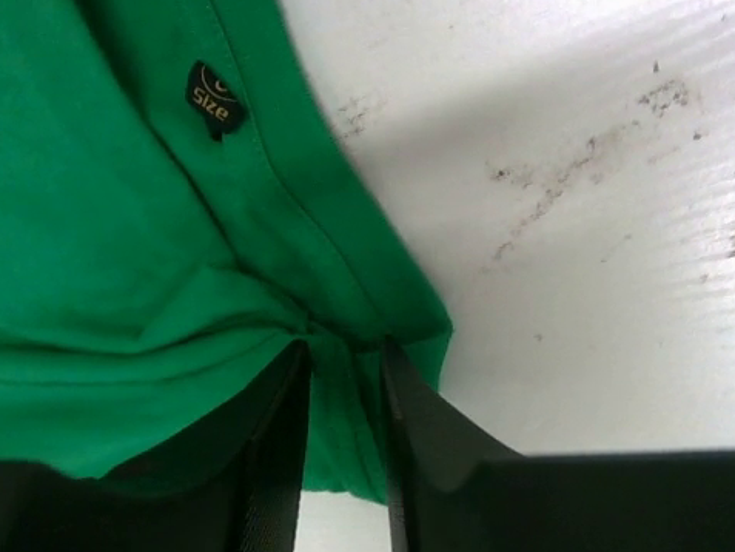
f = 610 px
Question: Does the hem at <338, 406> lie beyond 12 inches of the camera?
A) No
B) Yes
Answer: A

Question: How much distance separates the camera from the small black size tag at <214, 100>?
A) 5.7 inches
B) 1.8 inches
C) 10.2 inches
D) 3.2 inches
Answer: A

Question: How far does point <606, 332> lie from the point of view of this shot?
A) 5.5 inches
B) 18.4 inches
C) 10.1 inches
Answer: A

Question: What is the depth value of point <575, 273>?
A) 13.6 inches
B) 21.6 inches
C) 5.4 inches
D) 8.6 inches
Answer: C

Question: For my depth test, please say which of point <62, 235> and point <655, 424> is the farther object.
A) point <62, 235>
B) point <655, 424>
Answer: A

